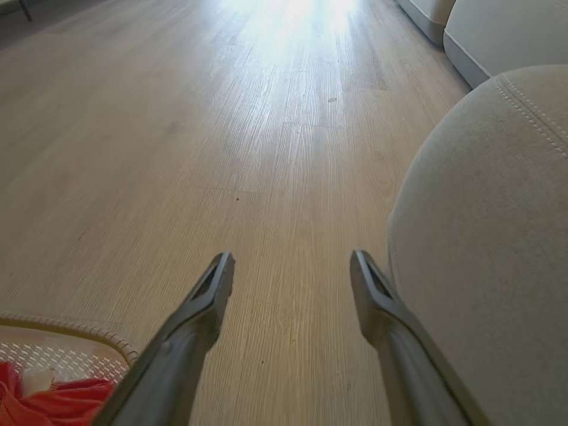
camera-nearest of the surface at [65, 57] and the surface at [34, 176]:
The surface at [34, 176]
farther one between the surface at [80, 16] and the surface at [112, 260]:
The surface at [80, 16]
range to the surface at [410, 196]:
34.4 centimeters
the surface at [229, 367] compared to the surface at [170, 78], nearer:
The surface at [229, 367]
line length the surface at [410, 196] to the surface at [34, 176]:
76.0 centimeters
